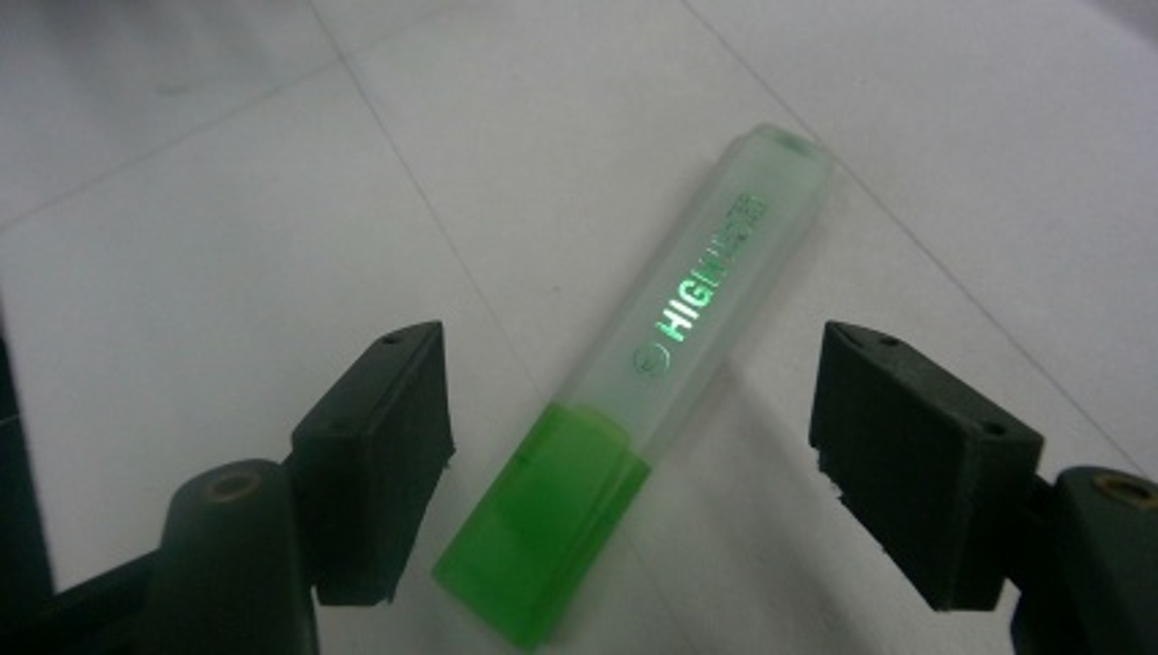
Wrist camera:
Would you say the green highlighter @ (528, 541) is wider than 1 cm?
yes
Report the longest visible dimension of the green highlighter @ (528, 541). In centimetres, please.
12.4 cm
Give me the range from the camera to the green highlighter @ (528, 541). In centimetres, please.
10.6 cm
